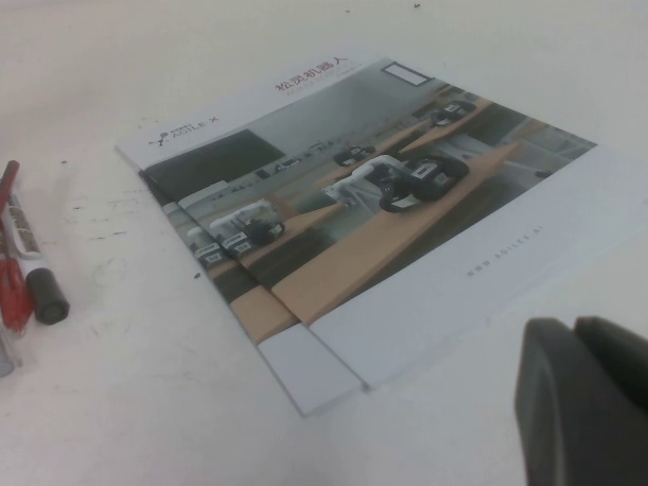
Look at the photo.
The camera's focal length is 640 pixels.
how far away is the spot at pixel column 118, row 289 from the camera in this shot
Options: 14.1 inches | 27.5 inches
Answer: 14.1 inches
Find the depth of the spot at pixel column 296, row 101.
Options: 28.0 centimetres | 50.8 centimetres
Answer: 50.8 centimetres
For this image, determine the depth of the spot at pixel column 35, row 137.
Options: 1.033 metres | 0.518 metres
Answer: 0.518 metres
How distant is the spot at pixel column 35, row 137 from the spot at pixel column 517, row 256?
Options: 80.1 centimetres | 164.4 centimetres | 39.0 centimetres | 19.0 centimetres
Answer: 39.0 centimetres
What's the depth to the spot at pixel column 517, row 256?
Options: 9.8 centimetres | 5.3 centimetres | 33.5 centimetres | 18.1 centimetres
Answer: 33.5 centimetres
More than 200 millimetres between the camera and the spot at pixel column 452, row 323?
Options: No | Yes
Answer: Yes
